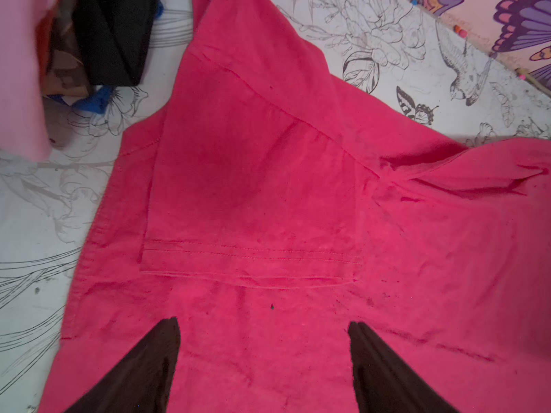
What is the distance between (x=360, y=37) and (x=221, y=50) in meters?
0.166

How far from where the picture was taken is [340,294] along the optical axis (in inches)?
9.01

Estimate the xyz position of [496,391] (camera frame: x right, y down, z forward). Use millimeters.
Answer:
(257, 202, 287)

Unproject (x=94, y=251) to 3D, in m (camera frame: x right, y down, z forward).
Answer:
(-0.131, 0.030, 0.162)

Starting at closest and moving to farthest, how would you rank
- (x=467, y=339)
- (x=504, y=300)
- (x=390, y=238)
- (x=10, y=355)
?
(x=10, y=355), (x=390, y=238), (x=467, y=339), (x=504, y=300)

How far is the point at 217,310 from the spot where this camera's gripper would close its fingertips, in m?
0.107

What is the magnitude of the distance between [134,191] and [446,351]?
0.349 meters

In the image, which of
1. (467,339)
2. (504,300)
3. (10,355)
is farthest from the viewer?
(504,300)

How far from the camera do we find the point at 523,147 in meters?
0.324

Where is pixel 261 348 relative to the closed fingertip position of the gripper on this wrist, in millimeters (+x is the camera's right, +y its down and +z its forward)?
(-8, 63, 101)

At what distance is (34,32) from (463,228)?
0.408 meters

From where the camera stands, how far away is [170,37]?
7.72 inches

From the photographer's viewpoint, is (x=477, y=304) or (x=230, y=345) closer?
(x=230, y=345)

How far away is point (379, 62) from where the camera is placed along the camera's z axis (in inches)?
10.84

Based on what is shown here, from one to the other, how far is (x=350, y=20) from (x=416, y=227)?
0.766 feet

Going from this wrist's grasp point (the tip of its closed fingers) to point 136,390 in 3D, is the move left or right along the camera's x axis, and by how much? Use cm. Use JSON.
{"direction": "left", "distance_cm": 3.5}

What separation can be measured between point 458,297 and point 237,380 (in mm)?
260

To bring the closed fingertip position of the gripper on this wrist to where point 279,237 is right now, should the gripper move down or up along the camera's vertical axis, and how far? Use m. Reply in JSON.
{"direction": "up", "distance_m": 0.022}

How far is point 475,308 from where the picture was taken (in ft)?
0.945

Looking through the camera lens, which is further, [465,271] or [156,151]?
[465,271]

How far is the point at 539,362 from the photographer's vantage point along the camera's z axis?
1.045 feet

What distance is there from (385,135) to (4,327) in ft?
1.176

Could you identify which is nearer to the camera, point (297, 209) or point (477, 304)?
point (297, 209)

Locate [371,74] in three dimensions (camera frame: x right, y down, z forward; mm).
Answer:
(110, -143, 270)

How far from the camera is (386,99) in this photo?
0.274 meters

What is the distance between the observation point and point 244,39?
0.214m

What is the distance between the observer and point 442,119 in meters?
0.303
